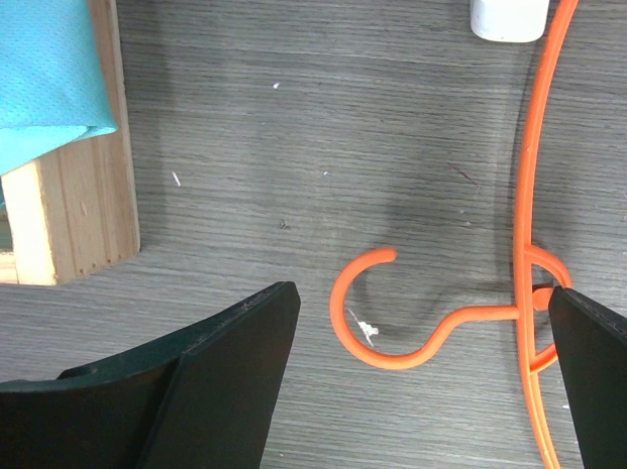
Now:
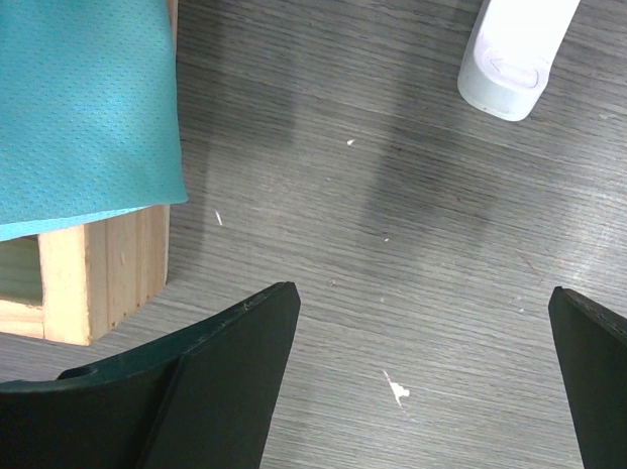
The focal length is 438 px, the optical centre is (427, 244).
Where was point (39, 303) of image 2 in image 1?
[10, 249]
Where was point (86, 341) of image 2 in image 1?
[52, 280]
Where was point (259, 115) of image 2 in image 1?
[195, 76]
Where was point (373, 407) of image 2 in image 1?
[347, 352]
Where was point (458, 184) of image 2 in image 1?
[379, 106]
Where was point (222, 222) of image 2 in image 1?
[180, 182]
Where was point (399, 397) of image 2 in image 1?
[369, 337]
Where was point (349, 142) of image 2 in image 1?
[275, 86]
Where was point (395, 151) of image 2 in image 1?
[316, 86]
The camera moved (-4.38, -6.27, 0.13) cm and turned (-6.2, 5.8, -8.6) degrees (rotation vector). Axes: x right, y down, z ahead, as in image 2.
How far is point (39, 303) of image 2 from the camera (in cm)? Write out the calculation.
Same point in image 1: (10, 249)
Lens distortion: too large to triangulate
Depth ≈ 15.3 cm
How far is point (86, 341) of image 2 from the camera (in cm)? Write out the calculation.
Same point in image 1: (52, 280)
Lens distortion: small
With the camera's turn undone = (52, 280) rotated by (6.2, -5.8, 8.6) degrees = (-32, 168)
Shift in y = 168 − 341 = -173 px
Pixels from centre = 168 − 244 = -76 px
Depth = (focal length × move down − pixels from centre × move ahead) ÷ shift = (438 × (-6.27) − (-76) × 0.13) ÷ (-173) = (-2746.26 − (-9.88)) ÷ (-173) = -2736.38 ÷ (-173) = 15.8 cm
